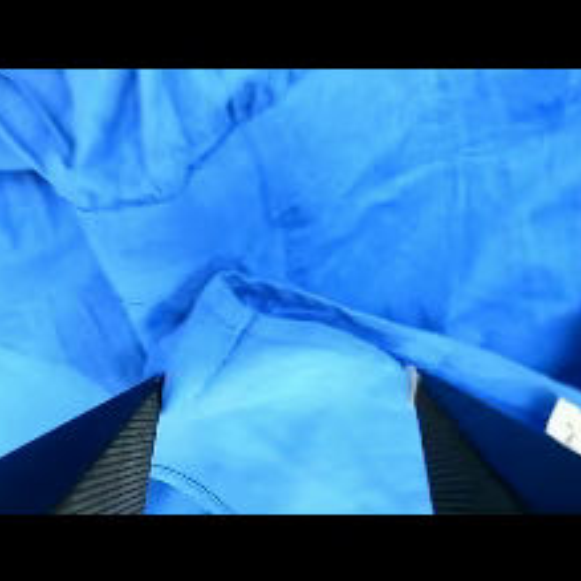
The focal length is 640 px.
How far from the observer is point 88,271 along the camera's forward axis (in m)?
0.226

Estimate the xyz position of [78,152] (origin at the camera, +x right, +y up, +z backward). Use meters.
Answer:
(-0.067, 0.044, -0.200)

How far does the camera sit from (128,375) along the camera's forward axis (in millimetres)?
245

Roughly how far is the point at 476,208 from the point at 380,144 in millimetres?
44

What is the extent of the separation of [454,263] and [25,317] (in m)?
0.159

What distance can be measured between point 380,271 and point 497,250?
4.4 centimetres

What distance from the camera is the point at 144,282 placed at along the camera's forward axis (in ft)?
0.742

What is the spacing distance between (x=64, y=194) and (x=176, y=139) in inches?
1.62

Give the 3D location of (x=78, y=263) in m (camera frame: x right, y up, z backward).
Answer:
(-0.076, 0.009, -0.225)

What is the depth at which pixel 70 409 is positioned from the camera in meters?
0.252

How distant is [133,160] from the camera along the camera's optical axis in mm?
204

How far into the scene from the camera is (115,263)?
0.728 ft

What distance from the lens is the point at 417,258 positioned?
0.233 meters

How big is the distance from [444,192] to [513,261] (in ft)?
0.130

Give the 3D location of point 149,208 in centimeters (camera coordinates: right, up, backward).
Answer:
(-4.7, 2.8, -21.5)

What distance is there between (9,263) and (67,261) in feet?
0.065

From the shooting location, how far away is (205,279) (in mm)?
228

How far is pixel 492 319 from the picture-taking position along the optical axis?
24.4cm
